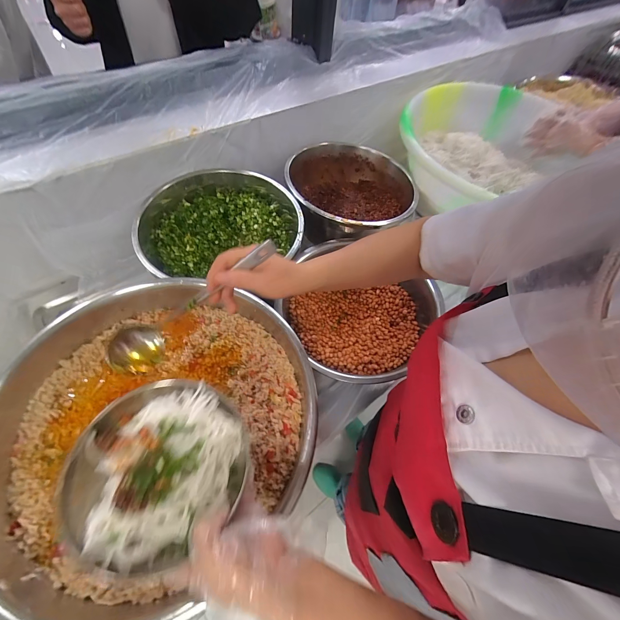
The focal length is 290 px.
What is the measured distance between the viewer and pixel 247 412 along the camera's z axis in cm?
44.3

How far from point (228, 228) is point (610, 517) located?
74.6 cm

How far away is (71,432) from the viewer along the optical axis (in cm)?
43.8

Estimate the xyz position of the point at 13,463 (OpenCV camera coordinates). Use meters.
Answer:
(-0.424, 0.220, 0.409)

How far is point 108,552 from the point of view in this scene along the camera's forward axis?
0.826 ft

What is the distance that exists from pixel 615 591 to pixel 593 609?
1.2 cm

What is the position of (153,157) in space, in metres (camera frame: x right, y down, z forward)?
(-0.334, -0.327, 0.609)

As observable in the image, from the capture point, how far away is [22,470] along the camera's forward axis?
407mm

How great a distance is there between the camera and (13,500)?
0.386 metres

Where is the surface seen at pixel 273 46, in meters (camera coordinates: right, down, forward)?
(-0.106, -0.760, 0.822)

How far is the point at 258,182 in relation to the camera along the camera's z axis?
749 millimetres

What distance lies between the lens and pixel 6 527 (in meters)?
0.368

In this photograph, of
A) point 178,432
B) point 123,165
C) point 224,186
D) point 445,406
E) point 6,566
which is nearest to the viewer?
point 445,406

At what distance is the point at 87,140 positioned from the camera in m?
0.590

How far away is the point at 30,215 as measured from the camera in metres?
0.551

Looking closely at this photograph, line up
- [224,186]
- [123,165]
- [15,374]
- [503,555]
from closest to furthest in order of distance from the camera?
[503,555] → [15,374] → [123,165] → [224,186]

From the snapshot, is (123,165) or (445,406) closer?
(445,406)

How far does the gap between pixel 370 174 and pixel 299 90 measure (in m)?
0.299

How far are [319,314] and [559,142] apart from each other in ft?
2.766

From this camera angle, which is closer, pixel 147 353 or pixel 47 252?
pixel 147 353

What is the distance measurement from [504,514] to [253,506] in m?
0.235

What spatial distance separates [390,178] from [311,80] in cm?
35.8

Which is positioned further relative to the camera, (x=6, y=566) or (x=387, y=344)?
(x=387, y=344)
